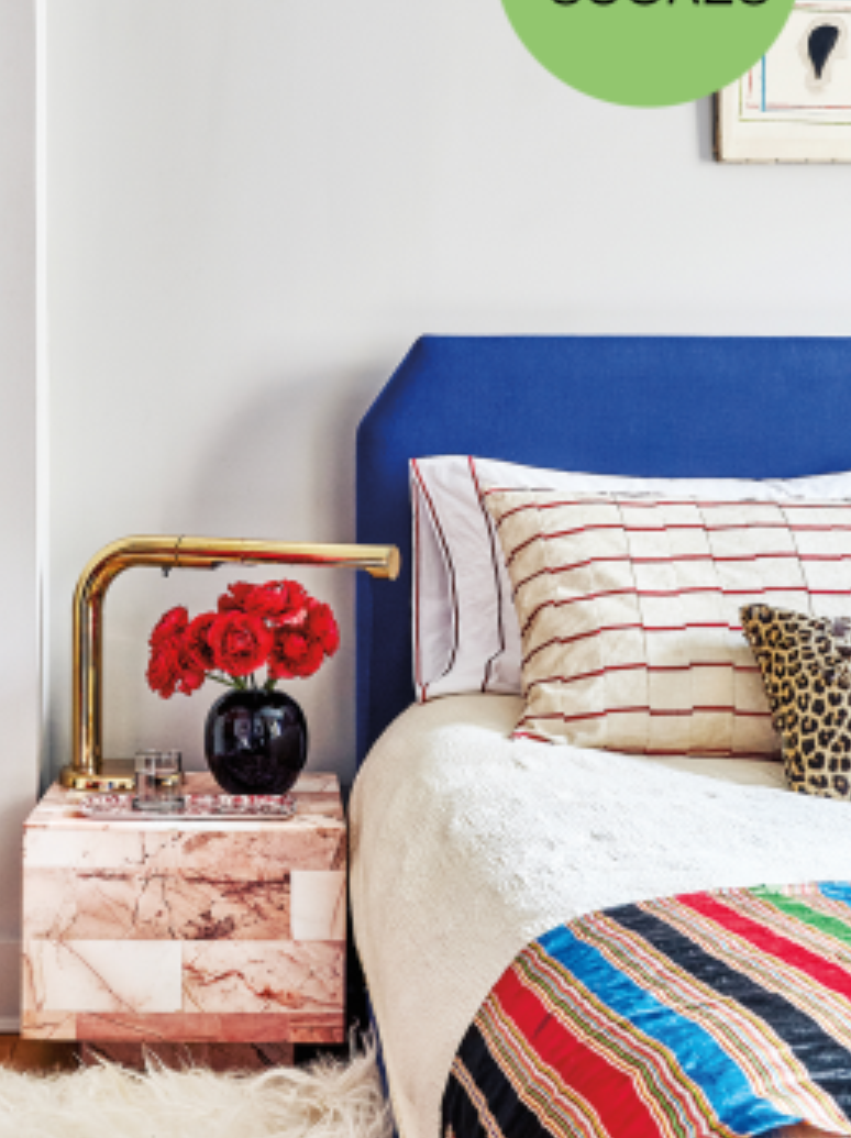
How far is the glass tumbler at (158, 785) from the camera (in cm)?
199.9
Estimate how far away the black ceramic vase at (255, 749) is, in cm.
197.6
